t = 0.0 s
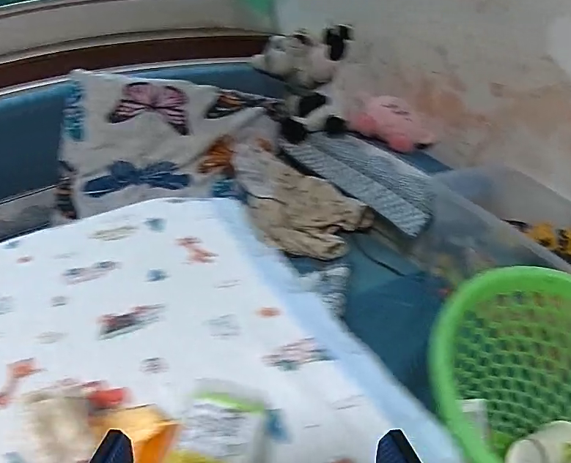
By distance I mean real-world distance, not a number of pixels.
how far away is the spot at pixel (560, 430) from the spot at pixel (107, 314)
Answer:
46.0 cm.
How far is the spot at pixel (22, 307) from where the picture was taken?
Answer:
34.5 cm.
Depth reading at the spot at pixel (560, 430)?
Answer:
37.8 cm.
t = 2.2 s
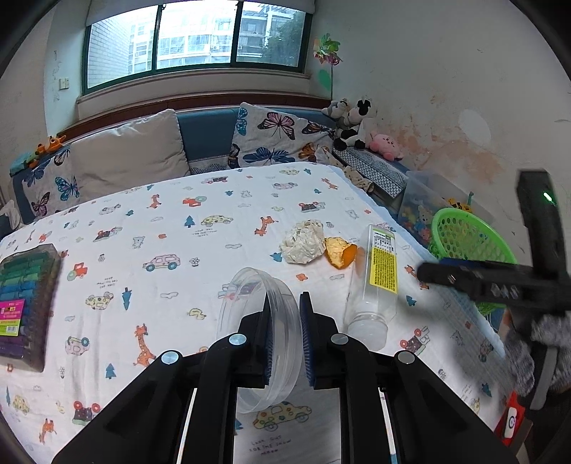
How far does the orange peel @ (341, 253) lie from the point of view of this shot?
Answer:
28.6 cm.
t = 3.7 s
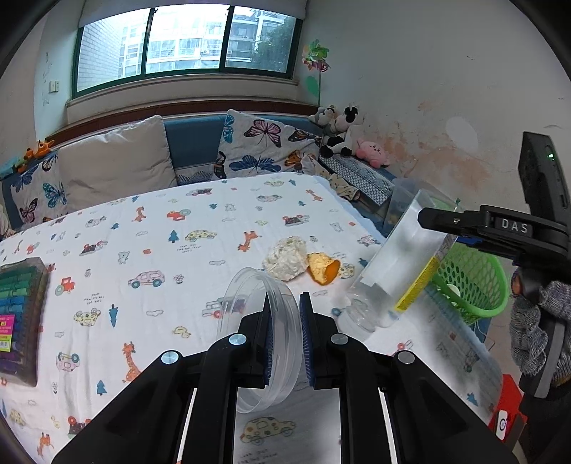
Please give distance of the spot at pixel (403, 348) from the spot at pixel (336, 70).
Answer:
172.8 cm.
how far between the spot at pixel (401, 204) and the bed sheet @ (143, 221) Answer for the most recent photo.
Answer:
92.5 cm.
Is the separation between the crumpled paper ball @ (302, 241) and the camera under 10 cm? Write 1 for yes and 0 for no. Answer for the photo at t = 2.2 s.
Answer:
0
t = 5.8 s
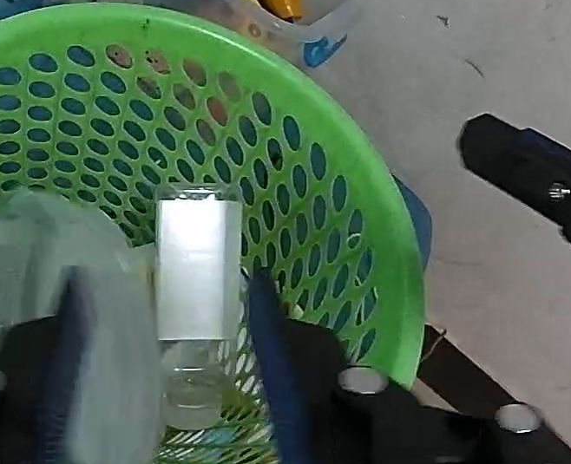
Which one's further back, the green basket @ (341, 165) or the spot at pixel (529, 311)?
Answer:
The spot at pixel (529, 311).
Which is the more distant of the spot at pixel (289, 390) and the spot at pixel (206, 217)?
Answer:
The spot at pixel (206, 217).
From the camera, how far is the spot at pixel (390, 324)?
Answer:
25.9 cm.
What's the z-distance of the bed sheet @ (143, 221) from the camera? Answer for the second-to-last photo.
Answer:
33.6 cm.
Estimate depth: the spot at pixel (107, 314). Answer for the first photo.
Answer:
34.7 cm.
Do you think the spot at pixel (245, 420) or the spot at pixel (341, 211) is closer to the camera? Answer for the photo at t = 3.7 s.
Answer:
The spot at pixel (245, 420).
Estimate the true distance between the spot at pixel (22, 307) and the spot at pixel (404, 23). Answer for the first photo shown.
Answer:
118.6 cm.
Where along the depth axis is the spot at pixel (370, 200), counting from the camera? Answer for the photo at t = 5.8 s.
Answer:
29.1 cm.
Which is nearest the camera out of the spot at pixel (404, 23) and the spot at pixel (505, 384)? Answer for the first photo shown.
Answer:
The spot at pixel (505, 384).
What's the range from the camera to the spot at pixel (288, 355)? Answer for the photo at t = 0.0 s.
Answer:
32.5 cm.
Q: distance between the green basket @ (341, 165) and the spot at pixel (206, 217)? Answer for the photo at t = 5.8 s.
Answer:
9.7 cm.
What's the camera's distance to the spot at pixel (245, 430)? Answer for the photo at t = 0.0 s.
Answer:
20.4 cm.
